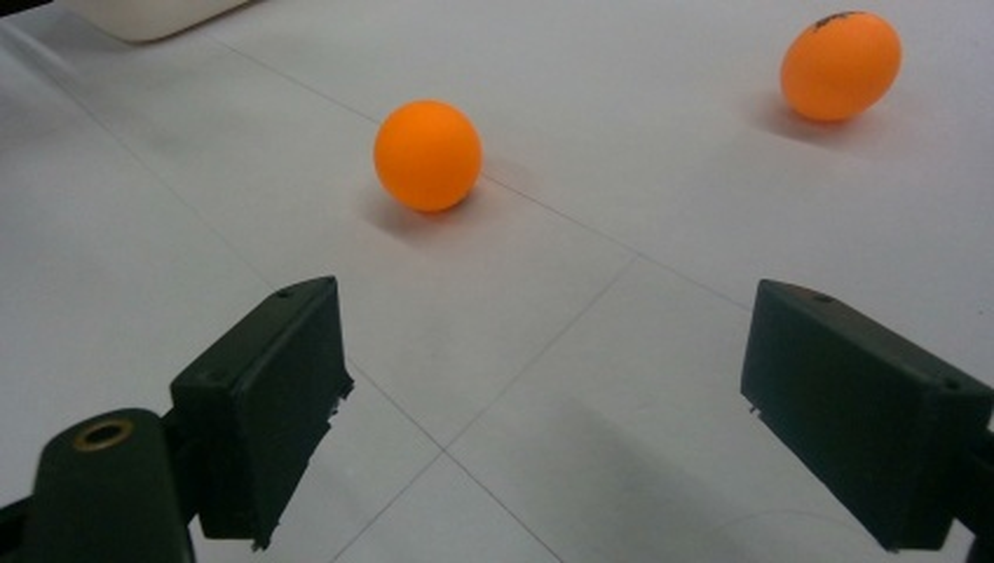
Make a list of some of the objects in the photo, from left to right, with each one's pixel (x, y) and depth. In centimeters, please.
orange ball: [427, 155]; 17.5 cm
orange ball: [842, 64]; 18.9 cm

